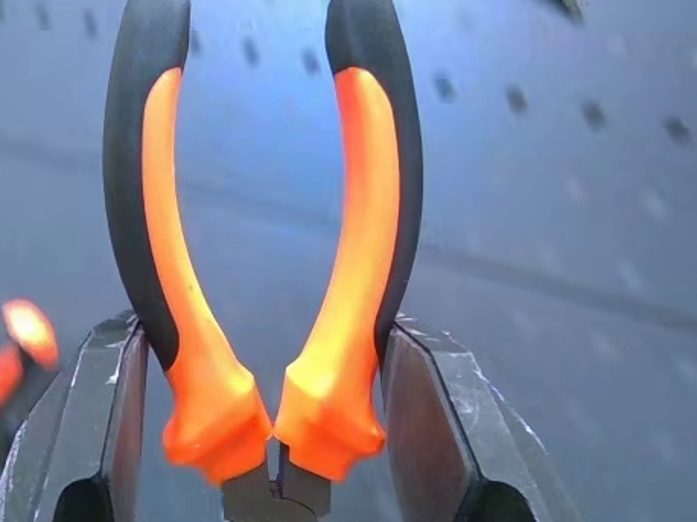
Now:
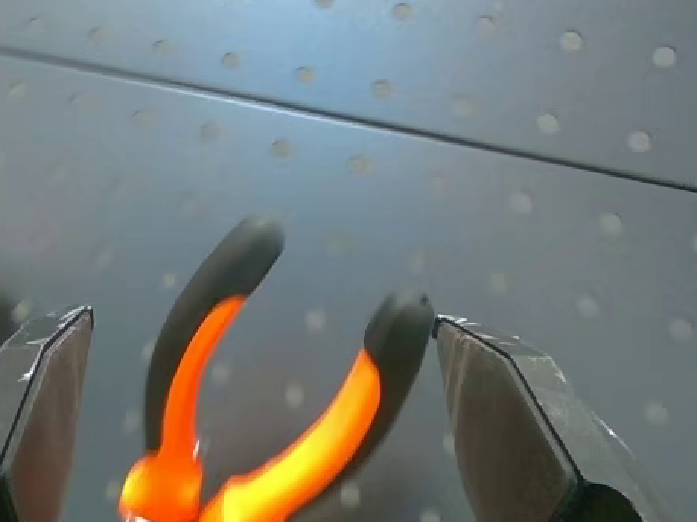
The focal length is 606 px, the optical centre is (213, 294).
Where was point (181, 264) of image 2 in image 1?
hidden
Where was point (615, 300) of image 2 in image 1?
[613, 417]
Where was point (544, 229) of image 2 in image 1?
[548, 347]
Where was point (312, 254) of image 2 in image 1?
hidden
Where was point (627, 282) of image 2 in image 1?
[624, 400]
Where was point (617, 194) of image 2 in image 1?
[615, 319]
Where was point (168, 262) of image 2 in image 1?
hidden
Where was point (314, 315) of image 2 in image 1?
hidden
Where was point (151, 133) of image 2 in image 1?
[196, 241]
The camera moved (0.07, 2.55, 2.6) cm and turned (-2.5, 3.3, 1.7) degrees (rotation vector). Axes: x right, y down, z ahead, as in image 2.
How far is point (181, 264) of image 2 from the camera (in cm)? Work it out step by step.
Same point in image 1: hidden, so can't triangulate
Depth by eye ~ 20.8 cm
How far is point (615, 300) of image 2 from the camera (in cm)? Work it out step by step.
Same point in image 1: (613, 417)
Lens distortion: small
With the camera's turn undone = (613, 417) rotated by (2.5, -3.3, -1.7) degrees = (565, 375)
Shift in y = 375 - 300 = 75 px
Pixels from centre = 375 - 294 = 81 px
Depth = (focal length * move down - pixels from centre * move ahead) / shift = (606 * 2.55 - 81 * 2.6) / 75 = (1545.3 - 210.6) / 75 = 1334.7 / 75 = 17.8 cm
